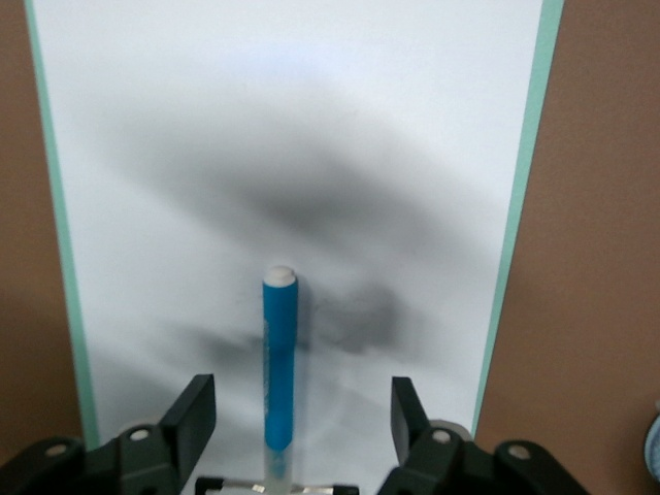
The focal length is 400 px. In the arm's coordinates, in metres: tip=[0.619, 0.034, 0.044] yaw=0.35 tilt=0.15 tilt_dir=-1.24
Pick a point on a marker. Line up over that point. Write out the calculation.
Marker: pixel (279, 361)
Where the gripper would land: (310, 340)
Error right in the picture ~ -0.015 m
Error up in the picture ~ -0.006 m
Picture right, in the arm's axes = (cos(yaw), sin(yaw)) = (cos(0.35), sin(0.35)) = (0.939, 0.343)
Picture up, in the arm's axes = (-sin(yaw), cos(yaw)) = (-0.343, 0.939)
Move = error right * picture right + error up * picture up = -0.015 * (0.939, 0.343) + (-0.006) * (-0.343, 0.939) = (-0.012, -0.011) m
New position = tip + move = (0.619, 0.034) + (-0.012, -0.011) = (0.607, 0.023) m
Length of the move = sqrt((-0.012)**2 + (-0.011)**2) = 0.016 m
Lined up before the move (within 0.02 m)? 0.016 < 0.02, so yes
